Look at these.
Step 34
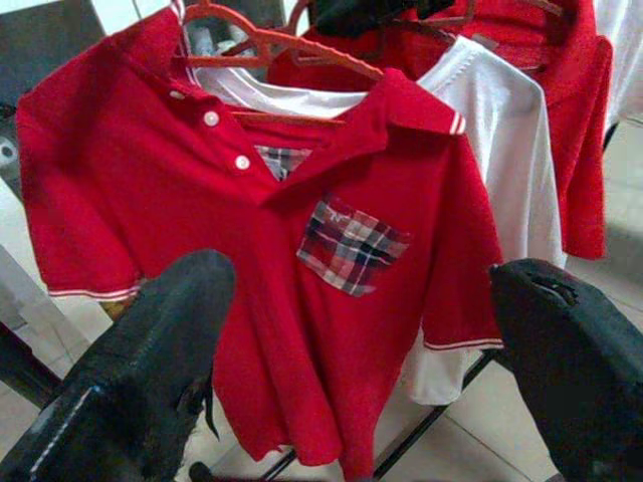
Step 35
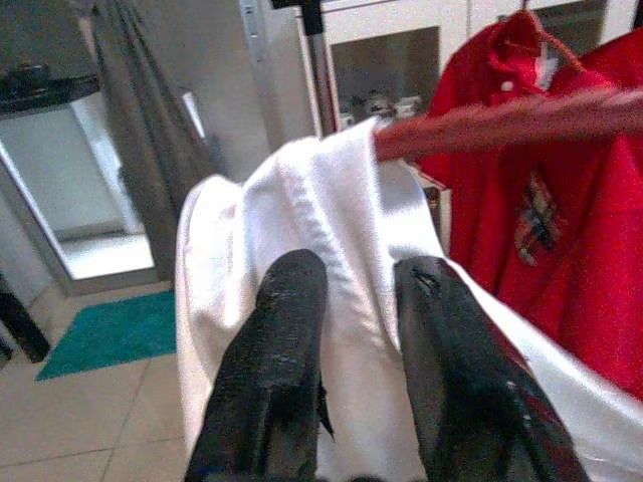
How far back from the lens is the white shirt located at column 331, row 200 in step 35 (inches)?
3.7 in
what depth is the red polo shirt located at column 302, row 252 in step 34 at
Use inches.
15.5 in
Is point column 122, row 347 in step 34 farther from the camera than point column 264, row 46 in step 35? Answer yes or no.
no
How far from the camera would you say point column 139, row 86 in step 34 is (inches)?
11.9 in
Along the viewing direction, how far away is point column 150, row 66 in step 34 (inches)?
11.2 in
